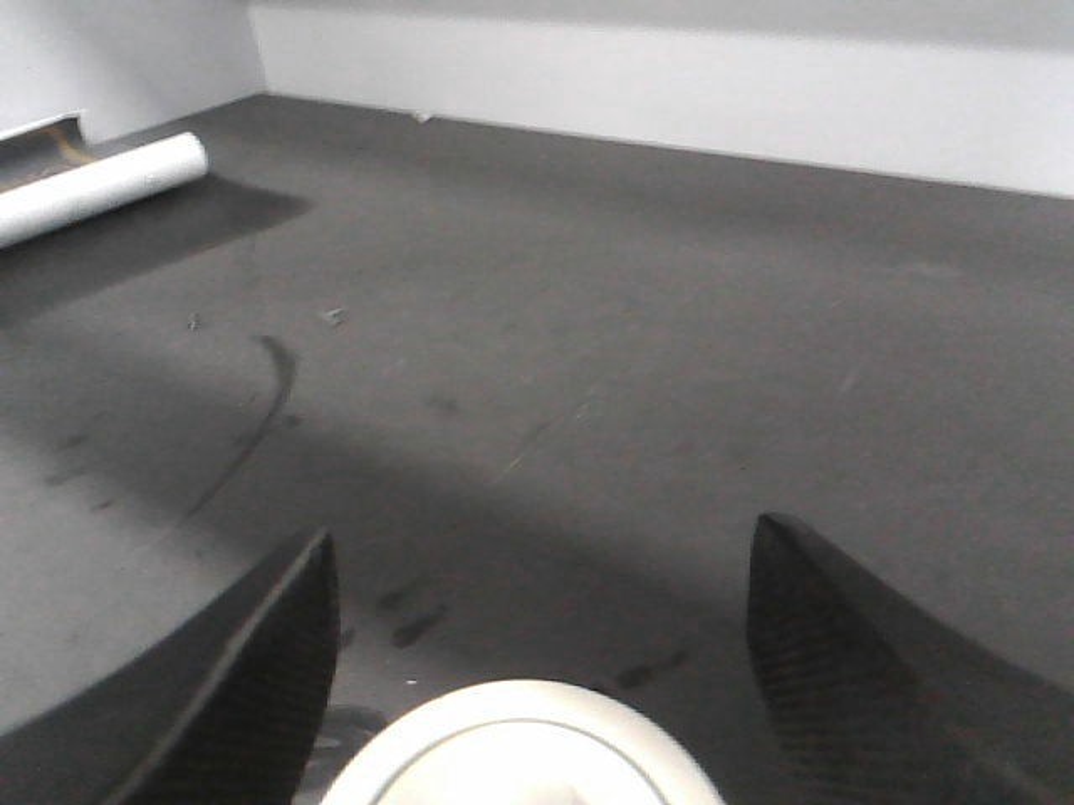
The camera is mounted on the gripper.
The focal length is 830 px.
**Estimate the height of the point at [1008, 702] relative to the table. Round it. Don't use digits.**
Seventeen centimetres

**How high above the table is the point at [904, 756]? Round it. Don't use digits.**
Seventeen centimetres

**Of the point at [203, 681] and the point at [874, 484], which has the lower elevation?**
The point at [874, 484]

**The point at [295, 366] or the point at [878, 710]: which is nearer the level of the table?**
The point at [295, 366]

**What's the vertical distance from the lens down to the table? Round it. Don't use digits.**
Twenty-four centimetres

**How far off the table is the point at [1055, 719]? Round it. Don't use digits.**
Seventeen centimetres

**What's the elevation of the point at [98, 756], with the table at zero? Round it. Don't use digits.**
Eighteen centimetres

